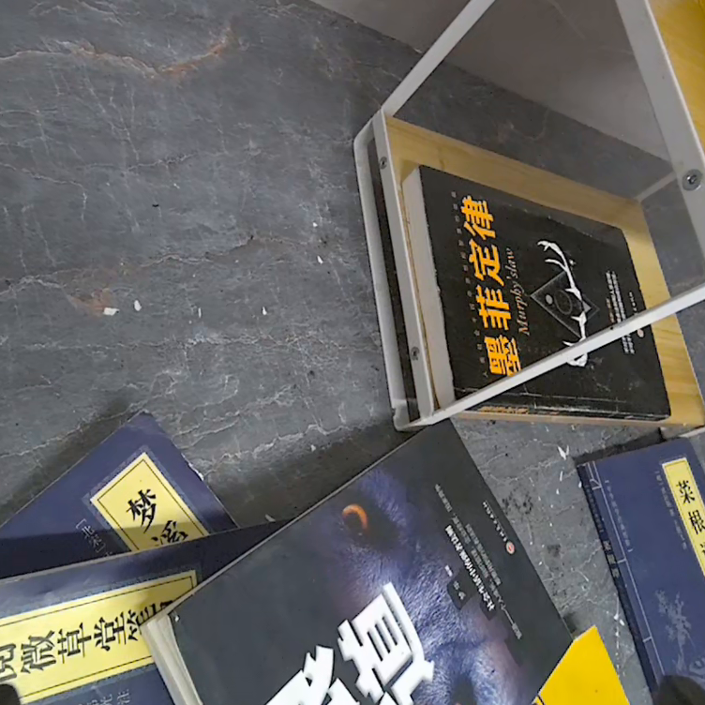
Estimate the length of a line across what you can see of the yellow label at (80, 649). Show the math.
Real size ≈ 3.0 cm
Opposite edges: (68, 602), (89, 684)
Apparent size = √((89 − 68)² + (684 − 602)²) = 85 px
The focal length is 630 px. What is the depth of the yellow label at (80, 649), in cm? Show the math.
Depth = focal length × real size / apparent size = 630 × 3.0 / 85 = 22.2 cm
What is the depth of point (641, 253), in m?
0.529
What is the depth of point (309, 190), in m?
0.417
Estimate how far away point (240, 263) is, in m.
0.369
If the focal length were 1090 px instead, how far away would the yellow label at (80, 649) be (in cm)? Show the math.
Depth = focal length × real size / apparent size = 1090 × 3.0 / 85 = 38.5 cm
